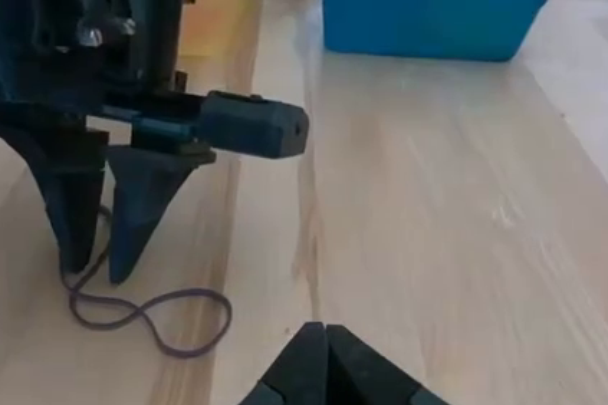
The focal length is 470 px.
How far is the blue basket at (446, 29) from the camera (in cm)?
38.7
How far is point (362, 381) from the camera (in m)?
0.07
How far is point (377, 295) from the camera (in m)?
0.23
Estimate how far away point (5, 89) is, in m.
0.15
